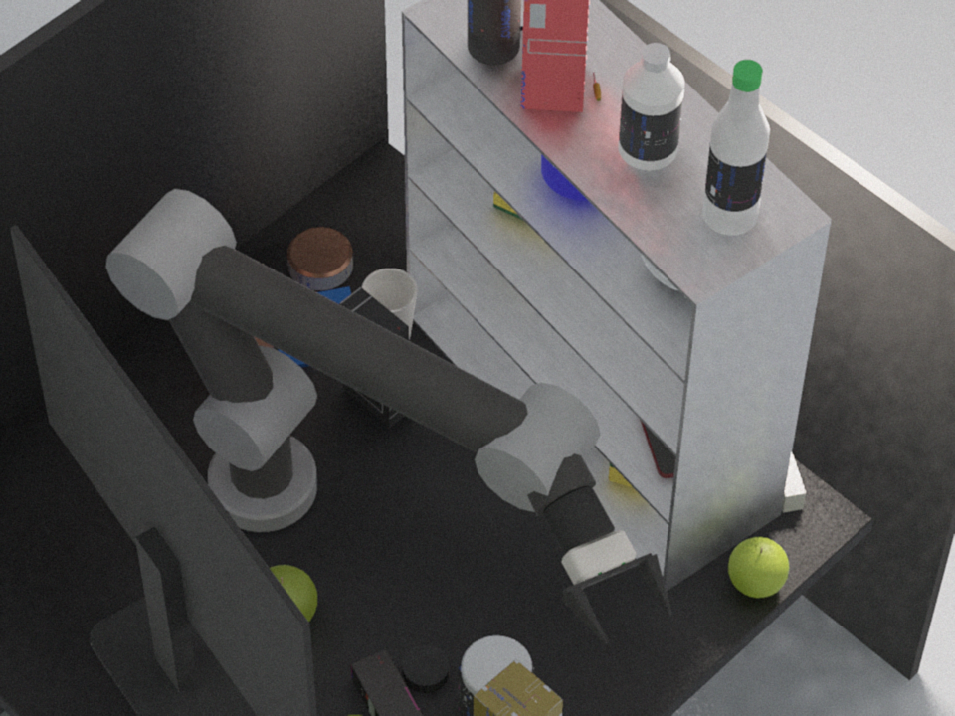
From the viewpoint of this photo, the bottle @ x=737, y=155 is two hundred ninety-six centimetres away.
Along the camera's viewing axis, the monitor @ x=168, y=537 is three hundred eighteen centimetres out.
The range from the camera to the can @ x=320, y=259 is three hundred seventy-four centimetres.
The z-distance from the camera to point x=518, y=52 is three hundred twenty-two centimetres.
